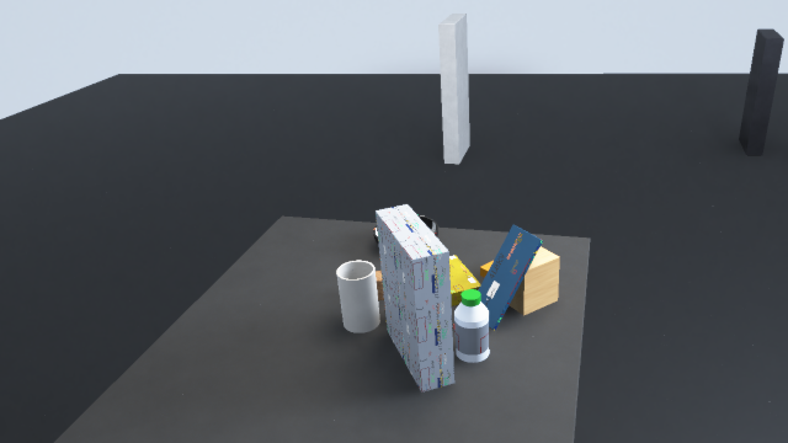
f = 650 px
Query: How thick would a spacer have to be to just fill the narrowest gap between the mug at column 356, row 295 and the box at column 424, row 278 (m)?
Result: ~0.022 m.
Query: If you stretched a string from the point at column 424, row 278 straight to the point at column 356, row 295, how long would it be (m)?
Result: ~0.228 m.
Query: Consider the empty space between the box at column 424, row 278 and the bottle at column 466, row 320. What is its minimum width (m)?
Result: ~0.029 m.
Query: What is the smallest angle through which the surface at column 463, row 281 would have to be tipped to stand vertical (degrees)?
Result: ~90°.
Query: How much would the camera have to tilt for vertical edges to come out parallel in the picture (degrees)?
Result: ~26°.
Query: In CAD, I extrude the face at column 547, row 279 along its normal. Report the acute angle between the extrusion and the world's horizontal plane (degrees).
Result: ~0°.
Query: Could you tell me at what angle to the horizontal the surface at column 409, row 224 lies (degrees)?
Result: ~0°.
